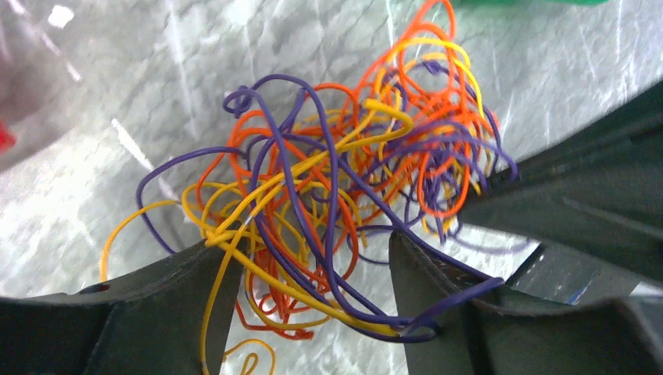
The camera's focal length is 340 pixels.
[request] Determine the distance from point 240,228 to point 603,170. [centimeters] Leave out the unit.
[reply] 12.2
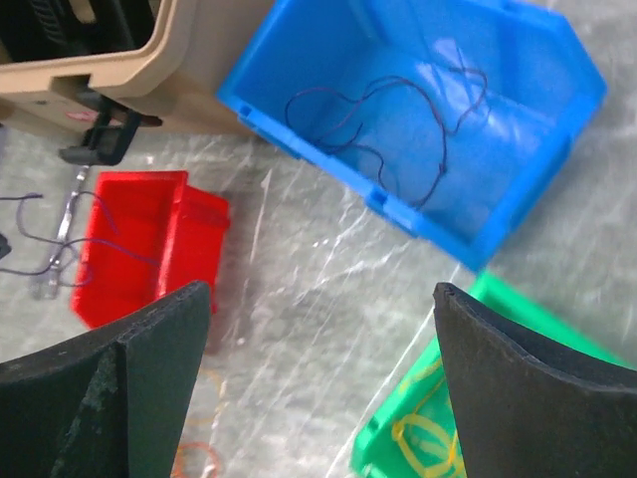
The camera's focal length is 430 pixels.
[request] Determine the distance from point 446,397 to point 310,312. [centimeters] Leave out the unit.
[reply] 13.9
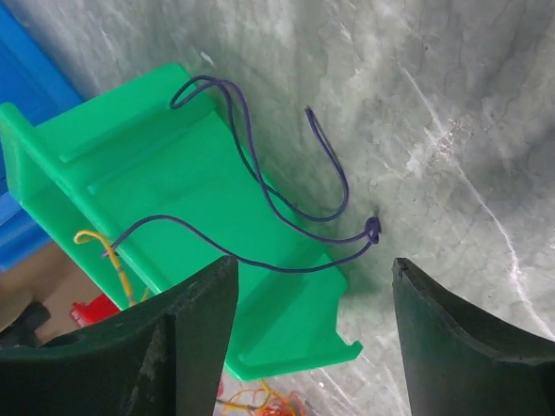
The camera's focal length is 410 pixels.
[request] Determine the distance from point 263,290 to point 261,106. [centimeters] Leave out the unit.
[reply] 8.3
